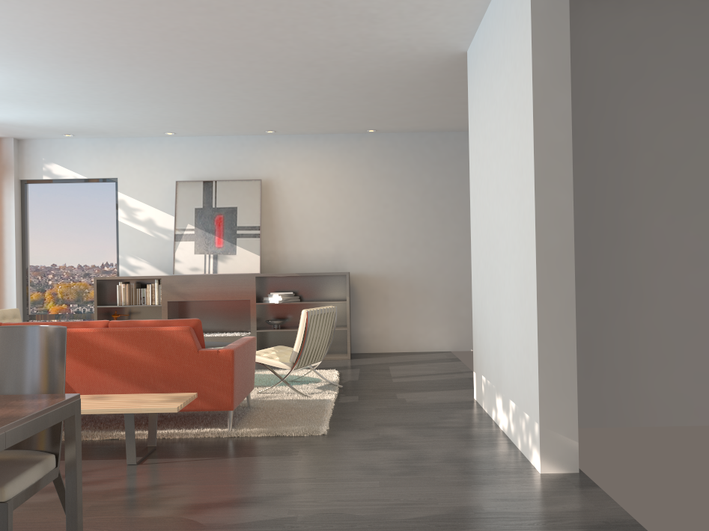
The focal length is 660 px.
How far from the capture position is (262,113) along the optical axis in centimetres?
823

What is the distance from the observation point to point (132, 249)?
9.54 m

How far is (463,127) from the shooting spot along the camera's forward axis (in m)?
9.23

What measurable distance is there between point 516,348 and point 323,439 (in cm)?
148

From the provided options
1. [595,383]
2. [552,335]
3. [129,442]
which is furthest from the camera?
[595,383]

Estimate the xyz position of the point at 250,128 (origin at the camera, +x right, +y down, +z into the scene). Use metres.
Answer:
(-1.41, -1.87, 9.06)

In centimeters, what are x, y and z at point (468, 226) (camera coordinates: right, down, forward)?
(163, -56, 949)

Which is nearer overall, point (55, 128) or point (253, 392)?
point (253, 392)

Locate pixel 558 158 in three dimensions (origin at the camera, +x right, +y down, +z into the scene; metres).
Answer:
(1.16, -0.61, 3.76)

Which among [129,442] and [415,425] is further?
[415,425]

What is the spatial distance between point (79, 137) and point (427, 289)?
5412mm

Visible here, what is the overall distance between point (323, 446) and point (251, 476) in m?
0.73

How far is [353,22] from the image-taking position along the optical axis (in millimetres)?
5270

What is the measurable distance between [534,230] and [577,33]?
1902mm

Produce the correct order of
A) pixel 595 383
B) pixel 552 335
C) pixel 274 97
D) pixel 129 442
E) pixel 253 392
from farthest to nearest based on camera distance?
pixel 274 97 → pixel 253 392 → pixel 595 383 → pixel 129 442 → pixel 552 335

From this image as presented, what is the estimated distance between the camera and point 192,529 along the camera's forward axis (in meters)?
3.05

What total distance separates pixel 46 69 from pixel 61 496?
4973 mm

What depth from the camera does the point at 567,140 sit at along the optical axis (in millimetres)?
3757

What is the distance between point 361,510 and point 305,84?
16.1 feet

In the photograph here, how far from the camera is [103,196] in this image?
31.6ft

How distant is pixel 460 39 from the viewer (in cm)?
570

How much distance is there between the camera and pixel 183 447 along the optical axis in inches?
177

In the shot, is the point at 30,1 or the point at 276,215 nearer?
the point at 30,1
